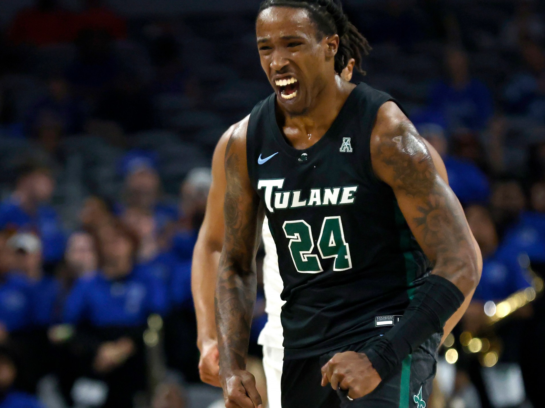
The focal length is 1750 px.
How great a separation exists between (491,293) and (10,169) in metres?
6.70

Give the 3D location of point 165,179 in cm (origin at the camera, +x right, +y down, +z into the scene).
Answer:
(-114, -26, 1872)

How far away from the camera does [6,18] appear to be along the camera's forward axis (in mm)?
24127

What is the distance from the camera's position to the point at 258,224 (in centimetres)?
629

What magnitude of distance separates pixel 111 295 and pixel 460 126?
4.72 m

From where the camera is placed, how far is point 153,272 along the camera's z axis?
45.5 ft

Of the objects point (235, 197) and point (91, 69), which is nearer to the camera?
point (235, 197)

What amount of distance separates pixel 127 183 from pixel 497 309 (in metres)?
4.77

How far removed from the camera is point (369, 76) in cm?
2043

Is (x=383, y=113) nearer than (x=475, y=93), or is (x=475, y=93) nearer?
(x=383, y=113)

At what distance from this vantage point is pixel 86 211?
1497 cm

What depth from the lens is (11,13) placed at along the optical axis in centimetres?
2430

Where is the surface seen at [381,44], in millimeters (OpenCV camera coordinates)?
(1360, -1992, 21840)

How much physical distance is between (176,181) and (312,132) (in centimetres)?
1295

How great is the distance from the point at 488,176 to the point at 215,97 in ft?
22.6

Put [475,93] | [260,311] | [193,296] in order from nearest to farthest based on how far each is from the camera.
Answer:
[193,296] < [260,311] < [475,93]

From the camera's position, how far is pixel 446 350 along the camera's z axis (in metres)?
12.6

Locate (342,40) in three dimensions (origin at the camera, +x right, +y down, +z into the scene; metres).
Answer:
(0.24, -0.57, 6.10)

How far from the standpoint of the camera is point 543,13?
72.0 feet

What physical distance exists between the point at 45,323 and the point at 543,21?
30.5 feet

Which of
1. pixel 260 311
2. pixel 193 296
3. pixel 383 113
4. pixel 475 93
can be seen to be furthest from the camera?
pixel 475 93

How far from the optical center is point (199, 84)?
71.6 ft

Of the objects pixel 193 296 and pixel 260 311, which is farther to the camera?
pixel 260 311
